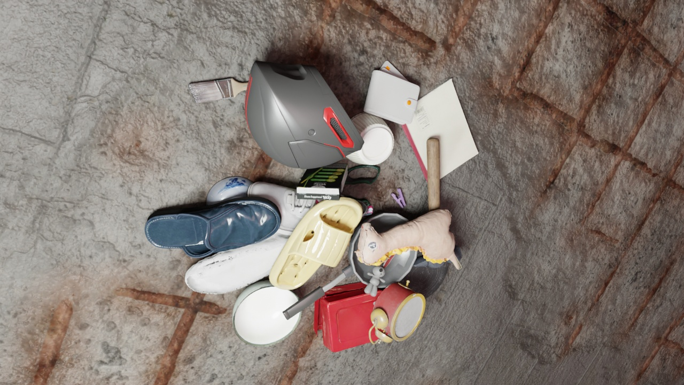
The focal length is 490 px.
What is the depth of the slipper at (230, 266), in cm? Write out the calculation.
Opposite edges: (184, 279), (286, 241)
Physical size across the view ≈ 22.7 cm
Size in pixels = √((286 − 184)² + (279 − 241)²) = 109 px
Depth = focal length × physical size / size in pixels = 490 × 22.7 / 109 = 102.0 cm
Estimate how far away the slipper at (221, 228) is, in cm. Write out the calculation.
Opposite edges: (146, 237), (280, 219)
Physical size across the view ≈ 25.8 cm
Size in pixels = √((280 − 146)² + (237 − 219)²) = 135 px
Depth = focal length × physical size / size in pixels = 490 × 25.8 / 135 = 93.6 cm
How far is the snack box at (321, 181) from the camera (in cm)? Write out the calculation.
Opposite edges: (299, 182), (345, 181)
Physical size across the view ≈ 9.3 cm
Size in pixels = √((345 − 299)² + (182 − 181)²) = 46 px
Depth = focal length × physical size / size in pixels = 490 × 9.3 / 46 = 99.1 cm
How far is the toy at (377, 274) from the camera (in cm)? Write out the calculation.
Opposite edges: (386, 256), (370, 294)
Physical size across the view ≈ 9.3 cm
Size in pixels = √((386 − 370)² + (294 − 256)²) = 41 px
Depth = focal length × physical size / size in pixels = 490 × 9.3 / 41 = 111.1 cm
